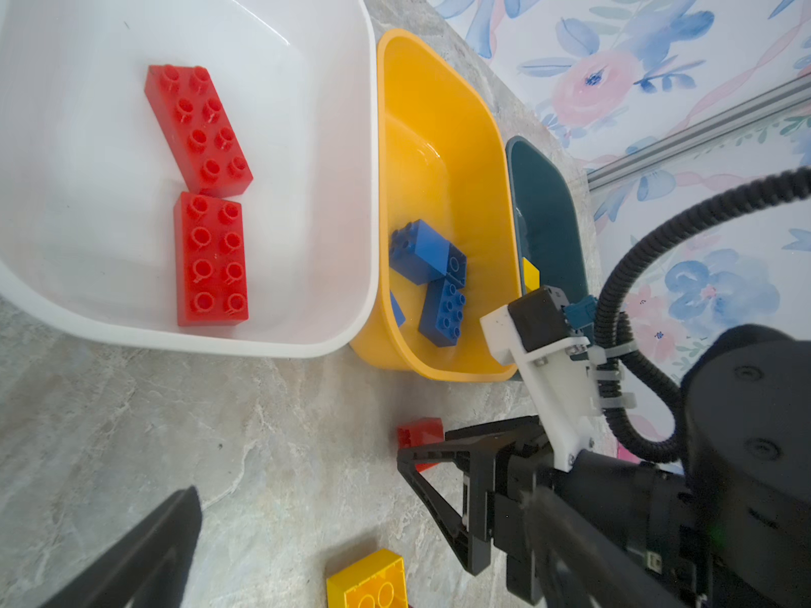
Input: On a slide of this picture viewed from its reverse side, which way from the square red lego at pixel x=209, y=248 is the yellow lego at pixel x=368, y=585, left or right?
Options: left | right
Output: left
Input: In a Ken Burns effect going from the yellow lego at pixel x=368, y=585 to the square red lego at pixel x=209, y=248, does the view drift right or left?
Options: right | left
Output: left
